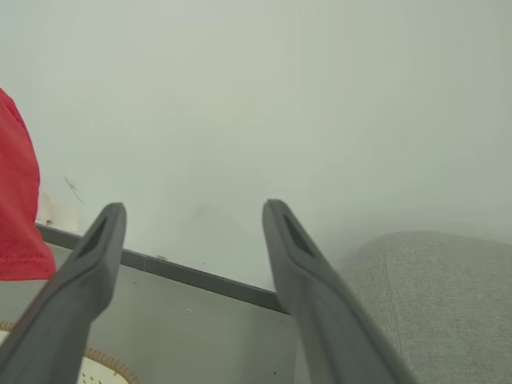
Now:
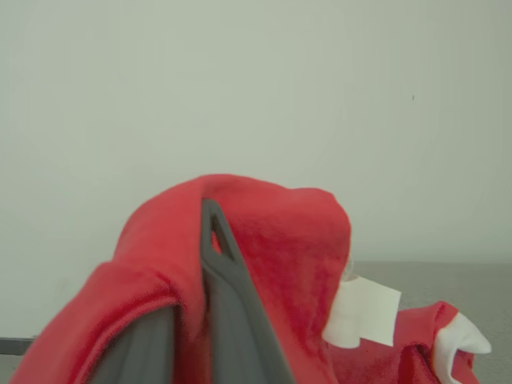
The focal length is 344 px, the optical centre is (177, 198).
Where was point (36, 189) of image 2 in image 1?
[188, 110]
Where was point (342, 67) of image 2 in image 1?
out of view
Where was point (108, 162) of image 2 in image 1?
[289, 85]
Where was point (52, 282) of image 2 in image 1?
[184, 219]
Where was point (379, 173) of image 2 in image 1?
out of view
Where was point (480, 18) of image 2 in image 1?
out of view
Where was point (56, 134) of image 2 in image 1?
[227, 39]
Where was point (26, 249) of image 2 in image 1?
[163, 178]
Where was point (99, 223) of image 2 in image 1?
[255, 163]
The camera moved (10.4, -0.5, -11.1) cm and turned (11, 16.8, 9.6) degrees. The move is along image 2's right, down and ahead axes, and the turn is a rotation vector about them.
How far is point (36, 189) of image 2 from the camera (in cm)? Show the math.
In image 1: (188, 110)
Lens distortion: small
Corrected for the turn = (188, 110) rotated by (-11, -16.8, -9.6) degrees = (77, 184)
Disparity in x = 77 - 36 = 41 px
Pixels from centre = 77 - 177 = -100 px
Depth = (focal length * move right - pixels from centre * move ahead) / disparity = (344 * 10.4 - (-100) * (-11.1)) / 41 = (3577.6 - 1110) / 41 = 2467.6 / 41 = 60.2 cm
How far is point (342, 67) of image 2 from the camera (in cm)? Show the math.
In image 1: out of view, so can't triangulate
Depth by eye: about 50.6 cm
